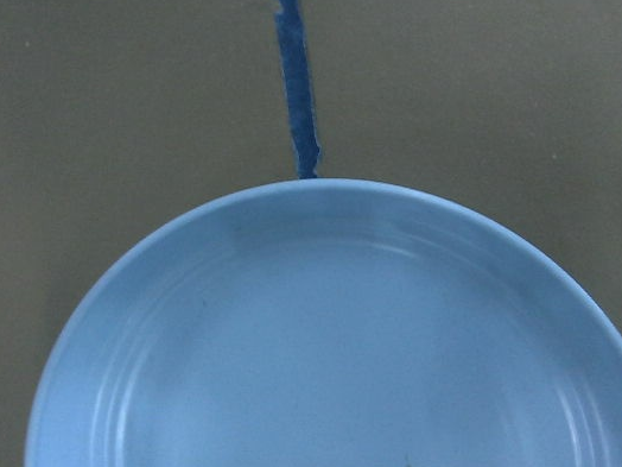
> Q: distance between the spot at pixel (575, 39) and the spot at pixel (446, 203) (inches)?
I get 2.9 inches.
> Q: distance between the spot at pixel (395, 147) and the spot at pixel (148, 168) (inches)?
I get 3.5 inches.
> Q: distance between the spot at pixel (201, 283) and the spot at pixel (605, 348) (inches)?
I get 5.1 inches.
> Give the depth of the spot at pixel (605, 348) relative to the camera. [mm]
Close to 157 millimetres.
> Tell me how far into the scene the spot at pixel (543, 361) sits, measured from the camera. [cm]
Depth: 17.4 centimetres.
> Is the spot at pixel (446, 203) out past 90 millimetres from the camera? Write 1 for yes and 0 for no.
1
